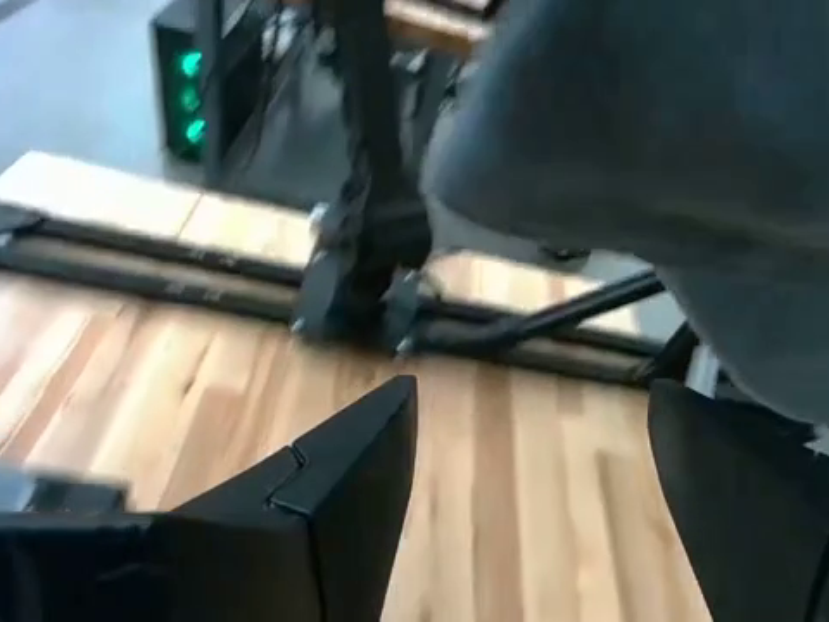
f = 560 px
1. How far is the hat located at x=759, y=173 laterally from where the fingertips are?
1.2in right
